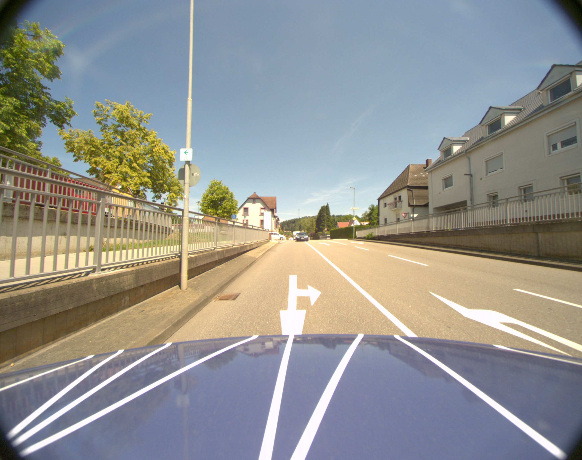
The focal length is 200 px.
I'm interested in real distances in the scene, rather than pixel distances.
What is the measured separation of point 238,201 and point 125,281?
92.5 ft

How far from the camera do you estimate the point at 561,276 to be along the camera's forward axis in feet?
20.6

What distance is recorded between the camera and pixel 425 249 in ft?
43.6

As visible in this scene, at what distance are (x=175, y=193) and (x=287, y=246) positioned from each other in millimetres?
10651

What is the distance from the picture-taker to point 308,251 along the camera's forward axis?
15060mm

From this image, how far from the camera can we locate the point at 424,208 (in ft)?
87.6

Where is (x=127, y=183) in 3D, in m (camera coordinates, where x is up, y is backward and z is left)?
(3.04, -12.78, 10.28)

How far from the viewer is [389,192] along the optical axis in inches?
1270

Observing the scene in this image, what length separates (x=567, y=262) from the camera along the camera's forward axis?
23.8ft

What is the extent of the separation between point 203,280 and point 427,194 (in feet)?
97.9

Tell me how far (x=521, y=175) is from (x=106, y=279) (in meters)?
22.5

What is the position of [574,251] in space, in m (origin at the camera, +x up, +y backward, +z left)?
(-0.64, -7.01, -9.71)

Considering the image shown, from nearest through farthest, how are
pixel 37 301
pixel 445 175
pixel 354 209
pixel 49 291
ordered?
pixel 37 301 < pixel 49 291 < pixel 445 175 < pixel 354 209

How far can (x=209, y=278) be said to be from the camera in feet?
21.7

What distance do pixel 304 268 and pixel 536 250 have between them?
30.4ft

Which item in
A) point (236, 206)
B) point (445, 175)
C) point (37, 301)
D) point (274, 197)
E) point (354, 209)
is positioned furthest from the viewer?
point (274, 197)

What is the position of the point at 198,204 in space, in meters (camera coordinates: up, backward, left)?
(3.75, -27.97, 12.84)

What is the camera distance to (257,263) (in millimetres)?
10373

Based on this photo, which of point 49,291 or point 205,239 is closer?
point 49,291

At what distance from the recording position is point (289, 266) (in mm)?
9332

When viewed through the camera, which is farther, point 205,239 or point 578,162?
point 578,162

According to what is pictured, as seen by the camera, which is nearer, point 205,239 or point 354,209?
point 205,239

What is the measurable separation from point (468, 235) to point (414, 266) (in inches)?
216
